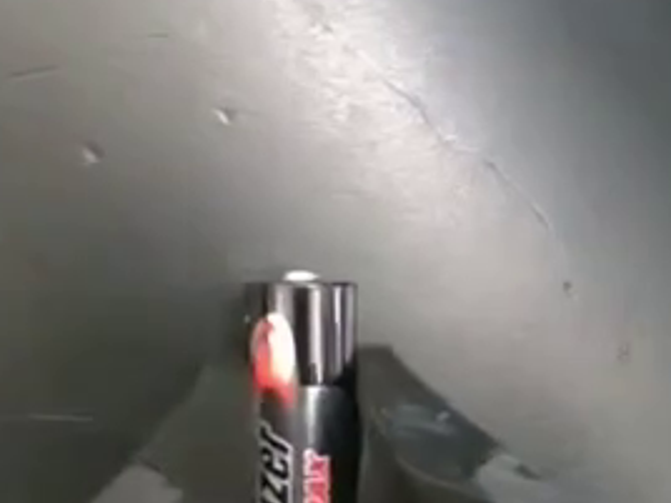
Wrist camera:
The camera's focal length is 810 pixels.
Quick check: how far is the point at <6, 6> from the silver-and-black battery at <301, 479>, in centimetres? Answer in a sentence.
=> distance from the point at <6, 6> to the silver-and-black battery at <301, 479> is roughly 8.5 cm
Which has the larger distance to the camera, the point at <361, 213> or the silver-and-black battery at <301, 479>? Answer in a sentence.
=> As for the point at <361, 213> and the silver-and-black battery at <301, 479>, the farther away is the point at <361, 213>.
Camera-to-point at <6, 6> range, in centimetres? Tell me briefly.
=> The camera depth at the point at <6, 6> is 12.1 cm.
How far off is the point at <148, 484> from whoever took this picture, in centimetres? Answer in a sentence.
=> The point at <148, 484> has a depth from the camera of 6.8 cm.
